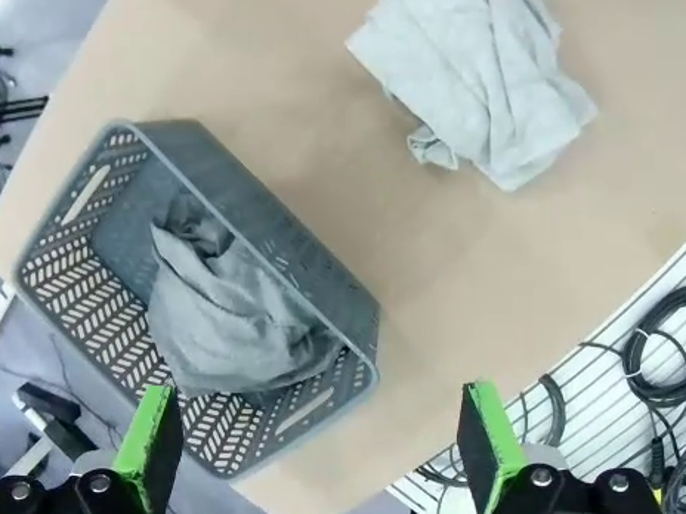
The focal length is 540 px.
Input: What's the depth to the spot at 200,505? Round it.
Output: About 193 centimeters.
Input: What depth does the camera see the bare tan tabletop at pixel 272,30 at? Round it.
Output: About 46 centimeters.
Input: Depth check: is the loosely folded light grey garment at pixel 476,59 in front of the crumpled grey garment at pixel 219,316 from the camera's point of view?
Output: Yes.
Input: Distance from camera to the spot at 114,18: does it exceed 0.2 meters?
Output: Yes.
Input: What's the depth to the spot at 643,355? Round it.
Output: About 66 centimeters.
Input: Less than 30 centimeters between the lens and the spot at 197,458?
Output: No.
